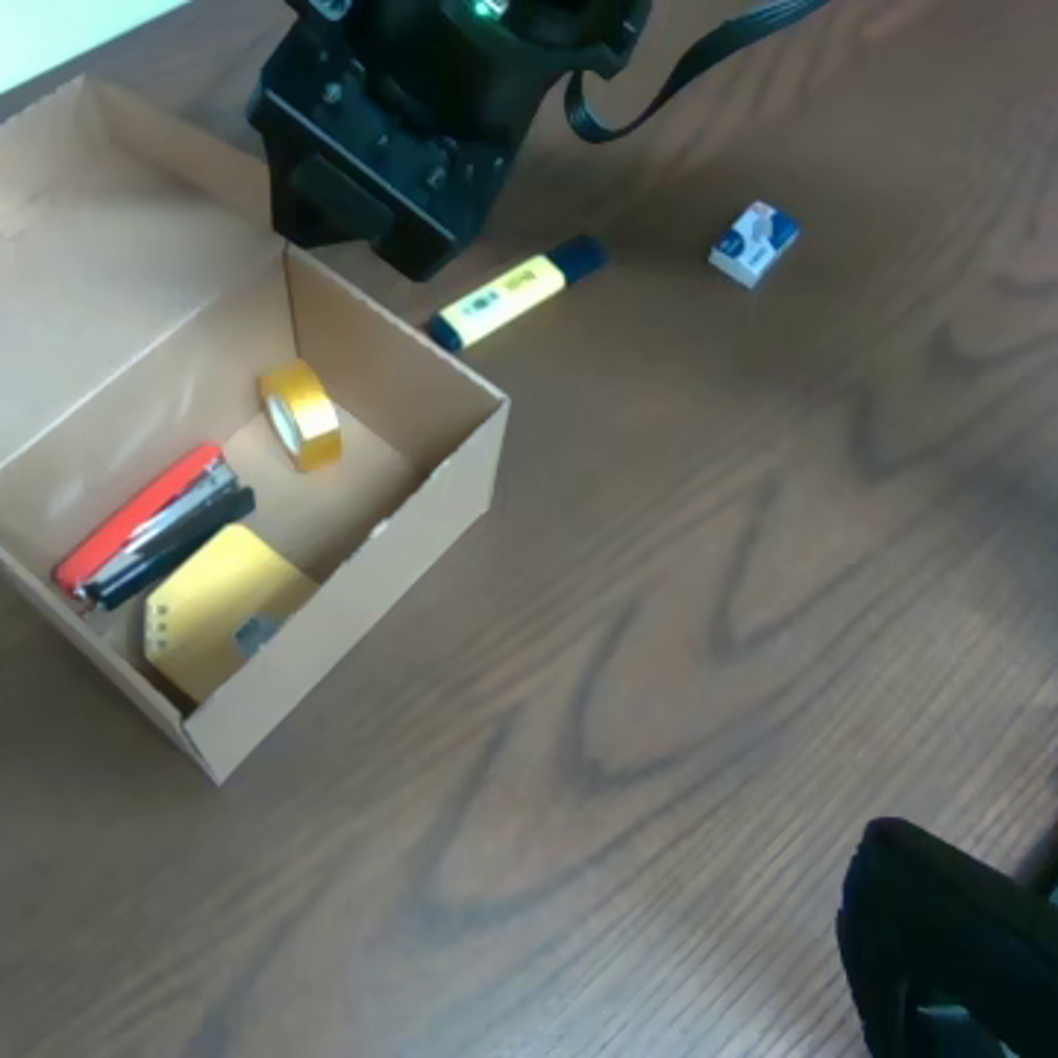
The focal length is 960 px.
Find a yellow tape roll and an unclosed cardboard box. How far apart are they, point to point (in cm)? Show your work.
Yellow tape roll: pixel (304, 412), depth: about 46.9 cm
Unclosed cardboard box: pixel (42, 321), depth: about 43.3 cm
Gap in the image plane: about 12.1 cm
Depth gap = 46.9 - 43.3 = 3.6 cm
Straight-line distance = sqrt(gap in the image plane^2 + depth gap^2) = sqrt(12.1^2 + 3.6^2) = 12.6 cm
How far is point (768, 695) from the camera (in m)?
0.451
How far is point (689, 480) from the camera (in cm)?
50.4
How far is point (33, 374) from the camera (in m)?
0.415
